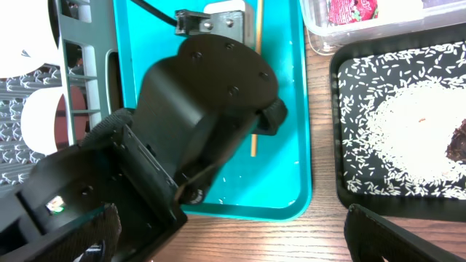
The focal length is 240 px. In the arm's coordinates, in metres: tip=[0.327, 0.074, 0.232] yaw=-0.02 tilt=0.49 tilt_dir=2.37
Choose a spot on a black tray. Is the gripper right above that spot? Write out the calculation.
Black tray: at (405, 207)
Going straight down, the gripper lands at: (296, 140)
Error right in the picture ≈ 0.123 m
Error up in the picture ≈ -0.070 m
Picture right, in the arm's axes = (cos(yaw), sin(yaw)) = (cos(-0.02), sin(-0.02)) = (1.000, -0.020)
Picture up, in the arm's axes = (-sin(yaw), cos(yaw)) = (0.020, 1.000)
Move = error right · picture right + error up · picture up = 0.123 · (1.000, -0.020) + (-0.070) · (0.020, 1.000) = (0.122, -0.072) m
Goal = tip + move = (0.327, 0.074) + (0.122, -0.072) = (0.449, 0.002) m
Length of the move = √(0.122² + (-0.072)²) = 0.142 m
Lined up (within 0.02 m)? 0.142 ≥ 0.02, so no
